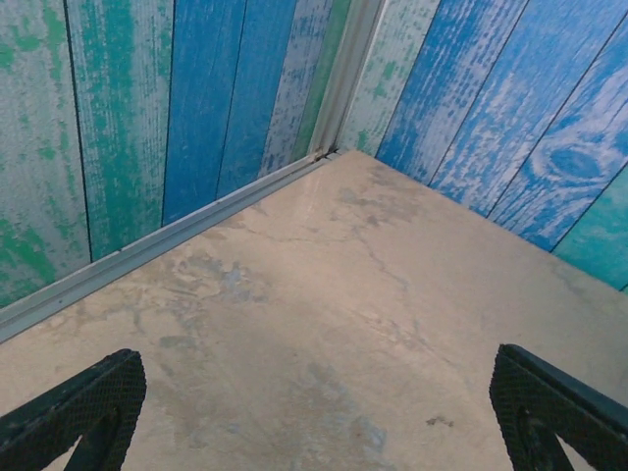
> From where this photo was taken, how far away is the surface at <597, 112> in centimetres?
44.1
> Find the distance between the surface at <38, 66> and the surface at <405, 37>. Measure in centimetres.
43.7
> Measure the straight-line distance from the surface at <70, 426> to the surface at <342, 312>. Measure in centimetres.
27.7
> Which is farther from the spot the photo was taken from, the surface at <342, 312> or the surface at <237, 366>?
surface at <342, 312>
> Which of the surface at <38, 66> and the surface at <126, 182> is at the front, depth-wise?
surface at <38, 66>
> Depth check: is the surface at <405, 37> in front of the surface at <70, 426> from the camera's point of view?
no
